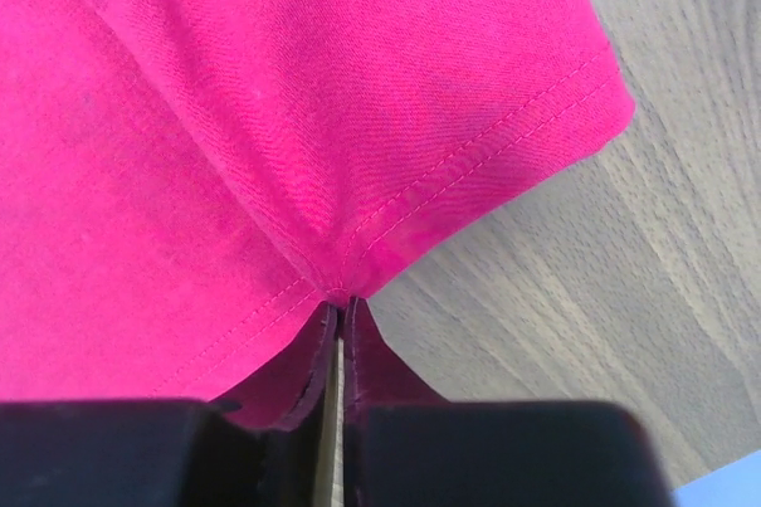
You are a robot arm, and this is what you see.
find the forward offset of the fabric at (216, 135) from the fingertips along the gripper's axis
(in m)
0.029 meters
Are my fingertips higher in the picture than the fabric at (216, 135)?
no
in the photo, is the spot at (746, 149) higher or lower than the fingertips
higher
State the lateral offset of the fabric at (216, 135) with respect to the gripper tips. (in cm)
3.4 centimeters left
